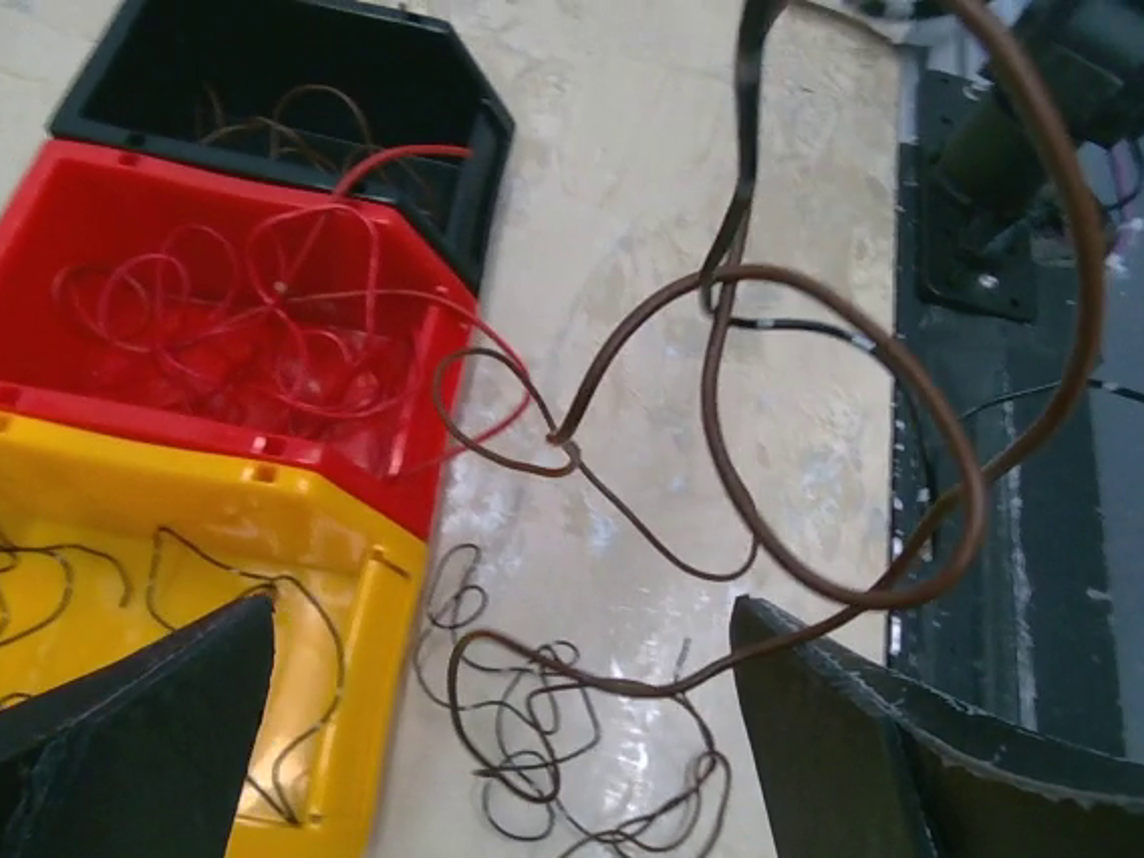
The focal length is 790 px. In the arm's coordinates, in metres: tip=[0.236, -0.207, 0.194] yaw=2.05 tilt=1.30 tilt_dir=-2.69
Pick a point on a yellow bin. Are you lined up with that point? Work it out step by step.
Yellow bin: pixel (133, 538)
Going straight down, the gripper lands at: (462, 751)
Offset right in the image: about -0.137 m
Offset up in the image: about 0.078 m
Image right, in the arm's axes = (cos(yaw), sin(yaw)) = (cos(2.05), sin(2.05)) = (-0.461, 0.887)
Image up, in the arm's axes = (-sin(yaw), cos(yaw)) = (-0.887, -0.461)
Move = offset right * image right + offset up * image up = -0.137 * (-0.461, 0.887) + 0.078 * (-0.887, -0.461) = (-0.006, -0.157) m
Goal = tip + move = (0.236, -0.207) + (-0.006, -0.157) = (0.230, -0.364) m
Length of the move = sqrt((-0.006)^2 + (-0.157)^2) = 0.157 m
Lined up (within 0.02 m)? 0.157 >= 0.02, so no
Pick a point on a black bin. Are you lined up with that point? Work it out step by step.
Black bin: pixel (178, 81)
Going straight down, the gripper lands at: (462, 751)
Offset right in the image: about -0.154 m
Offset up in the image: about 0.303 m
Image right, in the arm's axes = (cos(yaw), sin(yaw)) = (cos(2.05), sin(2.05)) = (-0.461, 0.887)
Image up, in the arm's axes = (-sin(yaw), cos(yaw)) = (-0.887, -0.461)
Move = offset right * image right + offset up * image up = -0.154 * (-0.461, 0.887) + 0.303 * (-0.887, -0.461) = (-0.198, -0.276) m
Goal = tip + move = (0.236, -0.207) + (-0.198, -0.276) = (0.038, -0.483) m
Length of the move = sqrt((-0.198)^2 + (-0.276)^2) = 0.340 m
Lined up (within 0.02 m)? 0.340 >= 0.02, so no
